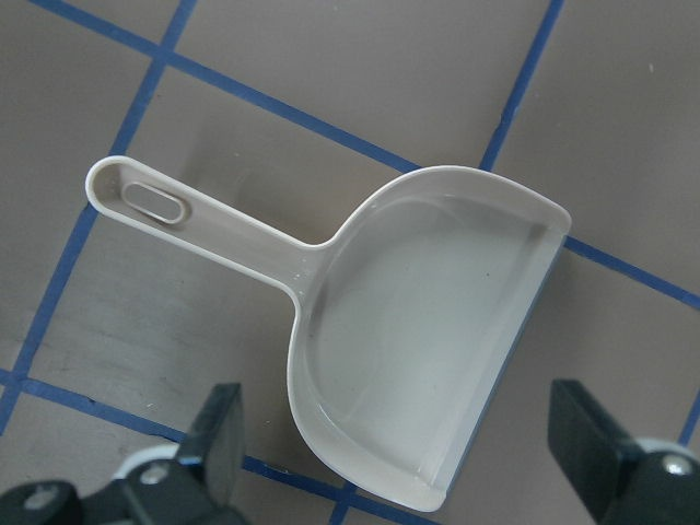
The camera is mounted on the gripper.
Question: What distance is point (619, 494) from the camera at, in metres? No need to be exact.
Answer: ~0.08 metres

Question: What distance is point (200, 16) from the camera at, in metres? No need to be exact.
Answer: ~0.35 metres

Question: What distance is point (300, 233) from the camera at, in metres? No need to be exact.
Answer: ~0.36 metres

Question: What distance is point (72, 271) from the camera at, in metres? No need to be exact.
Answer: ~0.34 metres

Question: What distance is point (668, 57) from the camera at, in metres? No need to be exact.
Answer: ~0.39 metres

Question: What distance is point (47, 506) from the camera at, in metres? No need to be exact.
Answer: ~0.09 metres

